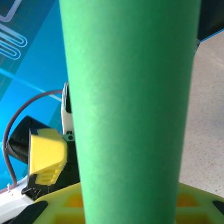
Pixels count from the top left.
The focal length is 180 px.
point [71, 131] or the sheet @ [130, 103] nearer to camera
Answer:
the sheet @ [130, 103]
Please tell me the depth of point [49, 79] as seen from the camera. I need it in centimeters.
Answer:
roughly 72.1 centimeters
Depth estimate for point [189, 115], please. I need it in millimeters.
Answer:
roughly 582 millimeters
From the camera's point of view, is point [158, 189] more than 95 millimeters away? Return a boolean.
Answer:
false
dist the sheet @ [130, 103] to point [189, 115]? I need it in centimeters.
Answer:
roughly 59.7 centimeters
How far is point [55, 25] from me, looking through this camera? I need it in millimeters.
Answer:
roughly 719 millimeters
